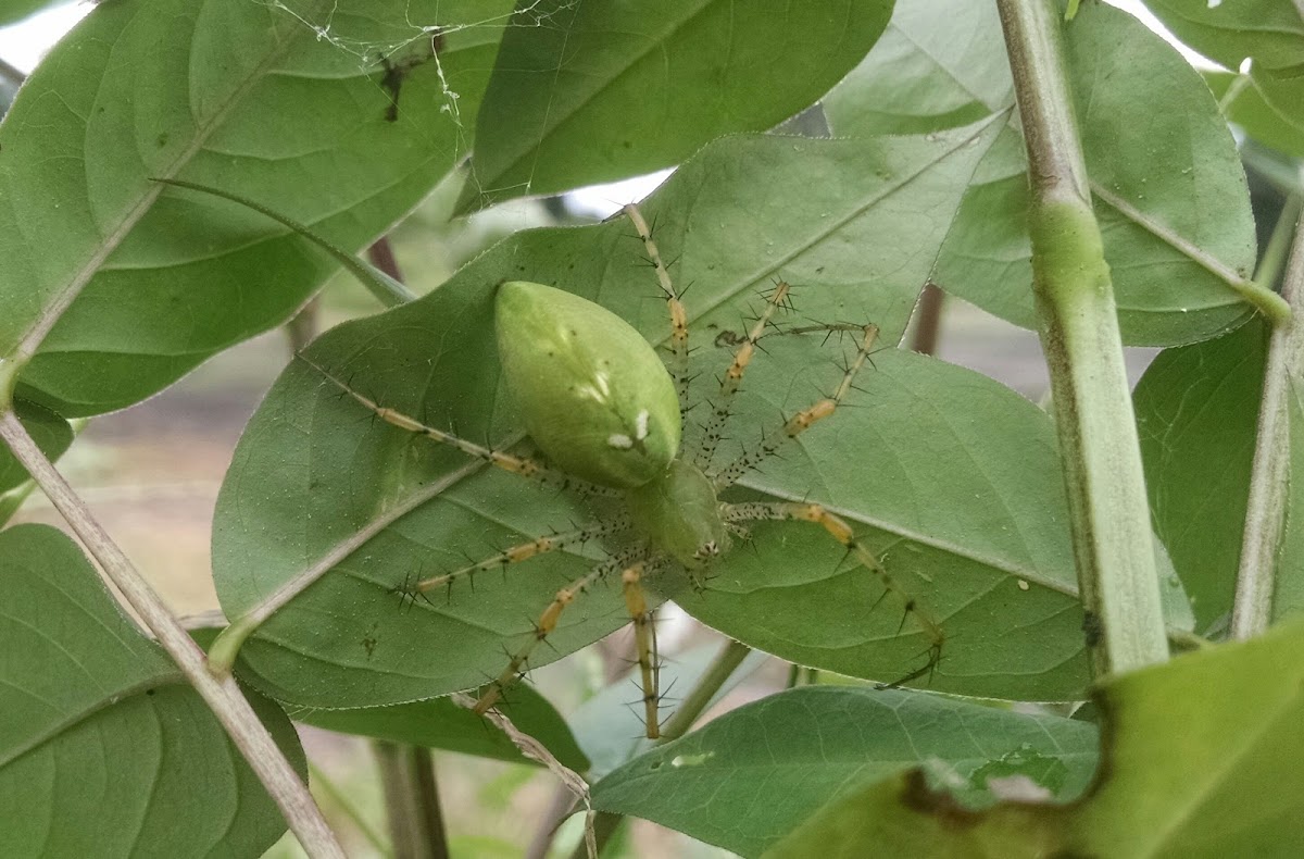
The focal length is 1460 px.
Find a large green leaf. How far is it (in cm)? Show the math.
Position in the image: (449, 378)
Edge pixels: (234, 620), (983, 131)
Size in the image = √((983 − 234)² + (620 − 131)²) = 894 px
True size ≈ 4.9 cm
Distance from the camera = focal length × true size ÷ size in the image = 1460 × 4.9 ÷ 894 = 8.0 cm
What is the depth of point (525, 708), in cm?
9.0
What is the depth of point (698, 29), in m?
0.08
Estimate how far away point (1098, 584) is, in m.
0.07
